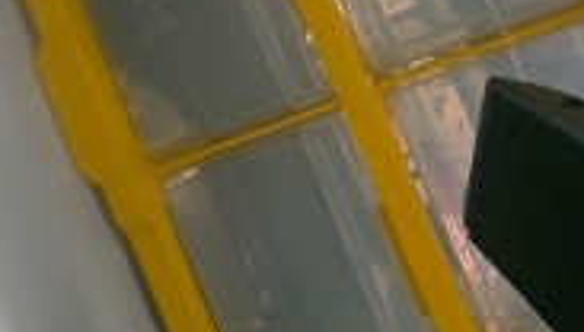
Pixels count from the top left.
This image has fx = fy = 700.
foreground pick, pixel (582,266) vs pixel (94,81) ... pixel (582,266)
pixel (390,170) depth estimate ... 252 millimetres
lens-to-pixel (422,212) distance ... 256 millimetres
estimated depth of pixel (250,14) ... 244 millimetres
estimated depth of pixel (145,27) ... 268 millimetres
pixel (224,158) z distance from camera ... 272 millimetres
